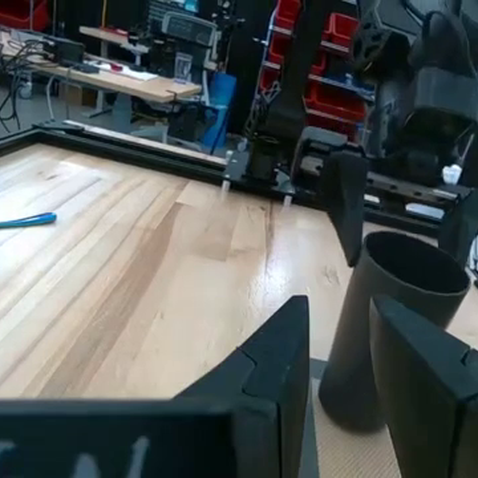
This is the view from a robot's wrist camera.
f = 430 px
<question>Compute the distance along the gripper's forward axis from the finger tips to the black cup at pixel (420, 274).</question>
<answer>201 millimeters</answer>
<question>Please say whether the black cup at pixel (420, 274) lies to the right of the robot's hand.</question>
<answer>yep</answer>
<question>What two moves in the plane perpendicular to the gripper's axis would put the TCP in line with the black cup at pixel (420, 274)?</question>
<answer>right: 77 millimeters and down: 77 millimeters</answer>
